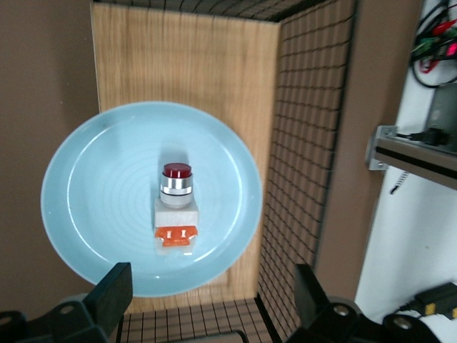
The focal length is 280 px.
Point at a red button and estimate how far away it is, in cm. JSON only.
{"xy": [175, 171], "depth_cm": 22.7}
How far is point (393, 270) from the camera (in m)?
0.601
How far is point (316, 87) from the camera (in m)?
0.194
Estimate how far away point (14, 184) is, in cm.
36.8
